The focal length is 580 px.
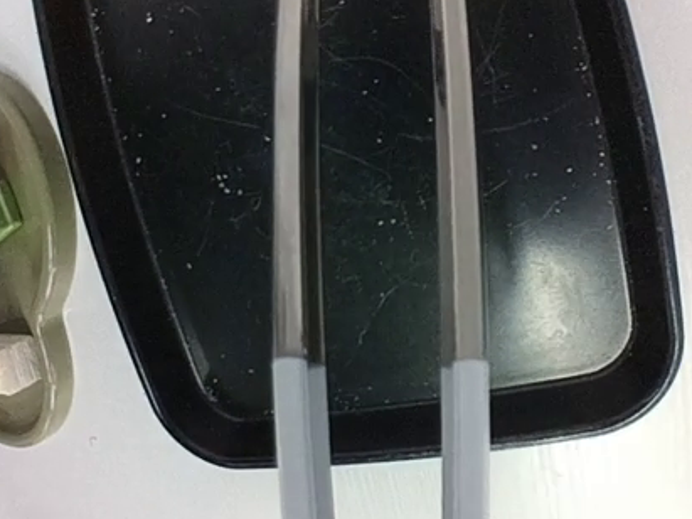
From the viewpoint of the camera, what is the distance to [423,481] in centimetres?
26.4

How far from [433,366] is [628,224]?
101 mm

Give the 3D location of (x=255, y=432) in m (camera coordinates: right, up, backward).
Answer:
(-0.046, -0.085, -0.277)

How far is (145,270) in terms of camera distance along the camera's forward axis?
0.894 feet

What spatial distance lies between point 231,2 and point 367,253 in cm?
12.2

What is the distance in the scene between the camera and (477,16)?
19.9 cm

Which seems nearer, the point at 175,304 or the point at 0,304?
the point at 175,304

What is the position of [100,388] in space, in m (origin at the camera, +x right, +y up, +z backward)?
(-0.146, -0.076, -0.318)

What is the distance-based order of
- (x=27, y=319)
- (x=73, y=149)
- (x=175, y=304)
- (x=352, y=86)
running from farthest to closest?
(x=27, y=319) > (x=175, y=304) > (x=73, y=149) > (x=352, y=86)

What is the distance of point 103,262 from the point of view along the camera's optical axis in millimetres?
255

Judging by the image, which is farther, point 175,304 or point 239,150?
point 175,304

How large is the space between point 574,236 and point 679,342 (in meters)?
0.057

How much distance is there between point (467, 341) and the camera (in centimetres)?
6.9

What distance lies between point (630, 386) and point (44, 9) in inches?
12.13

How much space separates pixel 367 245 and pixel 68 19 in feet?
0.595

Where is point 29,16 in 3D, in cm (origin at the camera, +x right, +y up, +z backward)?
(-17.4, 13.0, -26.5)

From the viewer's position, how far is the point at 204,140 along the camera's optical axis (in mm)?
250

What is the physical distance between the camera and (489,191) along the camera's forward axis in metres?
0.217

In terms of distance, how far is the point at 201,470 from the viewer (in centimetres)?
30.9

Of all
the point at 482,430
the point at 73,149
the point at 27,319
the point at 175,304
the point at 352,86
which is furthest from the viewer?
the point at 27,319

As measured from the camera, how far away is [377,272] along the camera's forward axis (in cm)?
24.0

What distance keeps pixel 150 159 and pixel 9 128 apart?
0.097 m

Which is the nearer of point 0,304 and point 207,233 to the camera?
point 207,233
